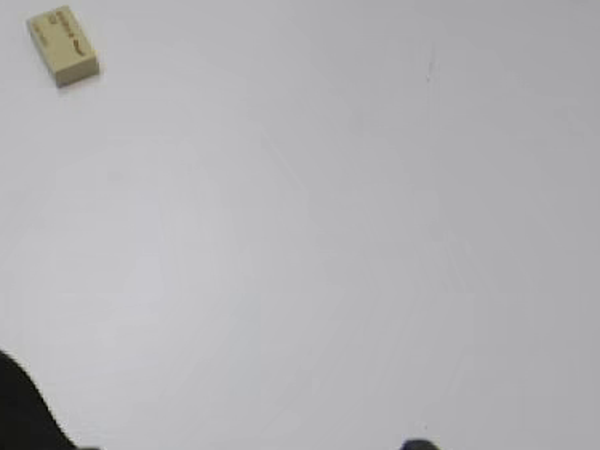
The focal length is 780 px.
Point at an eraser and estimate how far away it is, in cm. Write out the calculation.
Pixel: (63, 45)
Edge pixels: (43, 57), (83, 36)
Apparent span = √((83 − 43)² + (57 − 36)²) = 45 px
True span ≈ 2.0 cm
Depth = focal length × true span / apparent span = 780 × 2.0 / 45 = 34.7 cm
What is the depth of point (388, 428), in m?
0.32
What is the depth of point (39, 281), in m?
0.33
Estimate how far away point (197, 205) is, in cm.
34.3
